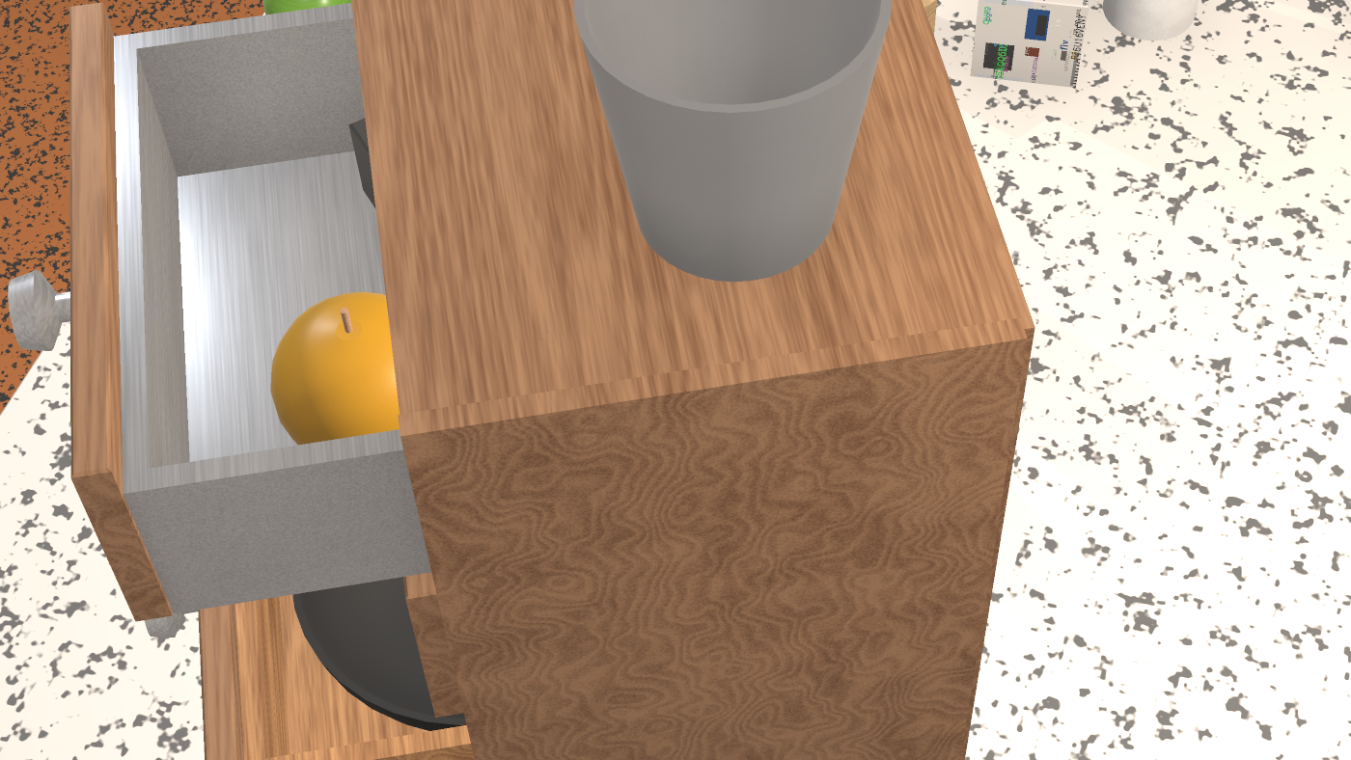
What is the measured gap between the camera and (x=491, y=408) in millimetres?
640

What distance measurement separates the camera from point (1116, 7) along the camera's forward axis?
1.405 m

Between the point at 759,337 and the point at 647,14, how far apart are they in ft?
0.338

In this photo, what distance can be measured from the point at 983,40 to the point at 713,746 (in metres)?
0.673

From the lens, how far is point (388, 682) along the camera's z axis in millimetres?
896

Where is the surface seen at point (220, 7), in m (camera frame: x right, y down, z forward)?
(-0.542, -0.444, 2.587)

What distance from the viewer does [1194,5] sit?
1401 millimetres

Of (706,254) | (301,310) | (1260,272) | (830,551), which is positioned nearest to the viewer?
(706,254)

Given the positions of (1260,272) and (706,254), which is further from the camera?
(1260,272)

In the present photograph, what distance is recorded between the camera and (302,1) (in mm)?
1386

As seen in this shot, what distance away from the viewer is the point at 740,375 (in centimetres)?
64.4

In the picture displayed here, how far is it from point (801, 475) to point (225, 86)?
26.9 cm

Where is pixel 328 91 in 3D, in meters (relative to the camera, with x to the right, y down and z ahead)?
(-0.128, -0.107, 0.805)

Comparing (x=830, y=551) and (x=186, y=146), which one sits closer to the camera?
(x=830, y=551)

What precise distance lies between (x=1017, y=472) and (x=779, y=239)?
0.590 meters

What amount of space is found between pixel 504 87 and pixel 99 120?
137 millimetres

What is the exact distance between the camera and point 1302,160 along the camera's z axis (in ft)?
4.405

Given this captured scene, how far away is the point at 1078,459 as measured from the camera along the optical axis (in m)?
1.214

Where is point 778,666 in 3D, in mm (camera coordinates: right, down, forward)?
(37, 103, 782)

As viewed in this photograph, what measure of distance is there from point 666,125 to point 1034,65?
0.819m

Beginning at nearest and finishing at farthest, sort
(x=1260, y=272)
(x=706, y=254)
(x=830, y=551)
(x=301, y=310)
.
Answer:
(x=706, y=254), (x=830, y=551), (x=301, y=310), (x=1260, y=272)

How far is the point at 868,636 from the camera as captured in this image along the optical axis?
776 mm
